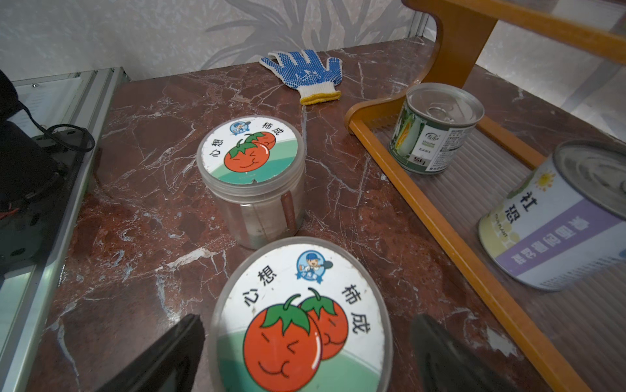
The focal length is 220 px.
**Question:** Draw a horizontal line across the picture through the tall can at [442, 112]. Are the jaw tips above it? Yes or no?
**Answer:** No.

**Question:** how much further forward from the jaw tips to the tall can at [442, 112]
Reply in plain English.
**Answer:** In the pointing direction, the distance still to close between the jaws and the tall can at [442, 112] is 17.1 cm.

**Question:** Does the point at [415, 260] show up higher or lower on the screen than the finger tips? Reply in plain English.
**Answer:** The point at [415, 260] is higher in the frame.

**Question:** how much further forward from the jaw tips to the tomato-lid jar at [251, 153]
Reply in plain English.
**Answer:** In the pointing direction, the distance still to close between the jaws and the tomato-lid jar at [251, 153] is 10.3 cm.

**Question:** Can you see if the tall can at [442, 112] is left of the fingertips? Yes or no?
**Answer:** No

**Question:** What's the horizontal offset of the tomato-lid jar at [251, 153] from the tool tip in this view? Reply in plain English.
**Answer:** The left-right offset of the tomato-lid jar at [251, 153] with respect to the end effector is 4.4 cm to the left.

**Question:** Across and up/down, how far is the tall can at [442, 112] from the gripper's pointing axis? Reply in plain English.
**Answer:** The in-plane displacement from the gripper axis to the tall can at [442, 112] amounts to 13.4 cm to the right and 6.1 cm up.

